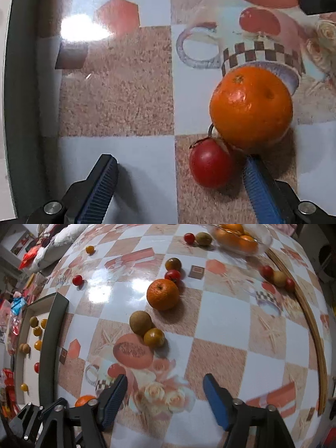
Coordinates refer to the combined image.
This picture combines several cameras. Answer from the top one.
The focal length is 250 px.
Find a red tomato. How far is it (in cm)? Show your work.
Pixel: (211, 164)
Endpoints: (194, 180), (224, 149)
Apparent span = √((224 - 194)² + (180 - 149)²) = 43 px
True span ≈ 2.0 cm
Depth = focal length · true span / apparent span = 250 · 2.0 / 43 = 11.6 cm
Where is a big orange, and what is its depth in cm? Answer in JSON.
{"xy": [251, 108], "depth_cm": 9.7}
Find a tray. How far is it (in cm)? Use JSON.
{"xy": [24, 44], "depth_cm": 12.2}
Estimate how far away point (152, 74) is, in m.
0.135
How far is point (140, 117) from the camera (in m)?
0.129
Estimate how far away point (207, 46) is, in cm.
13.9
